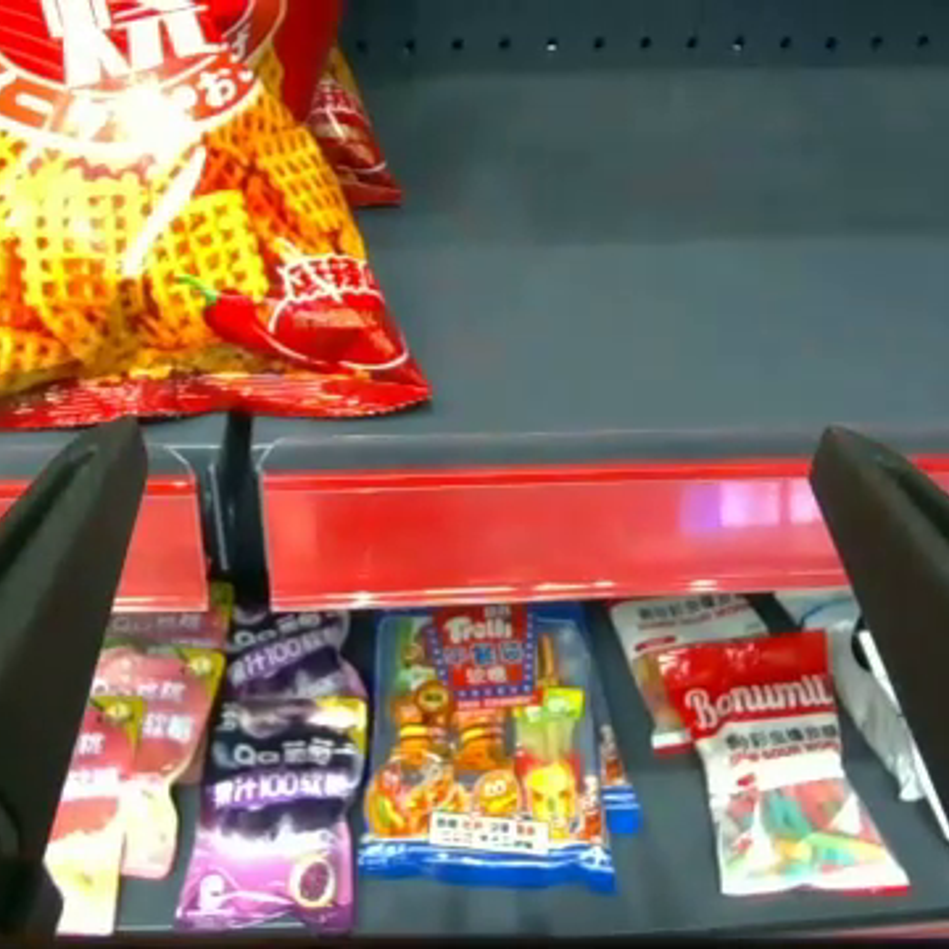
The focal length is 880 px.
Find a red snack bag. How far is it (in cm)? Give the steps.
Position in the image: (752, 684)
Edge pixels: (746, 642), (815, 886)
Size in the image = sqrt((815 - 746)**2 + (886 - 642)**2) = 254 px
True size ~ 14.0 cm
Depth = focal length * true size / size in the image = 880 * 14.0 / 254 = 48.5 cm
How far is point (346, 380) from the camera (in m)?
0.22
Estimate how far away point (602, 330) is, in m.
0.25
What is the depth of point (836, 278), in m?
0.28
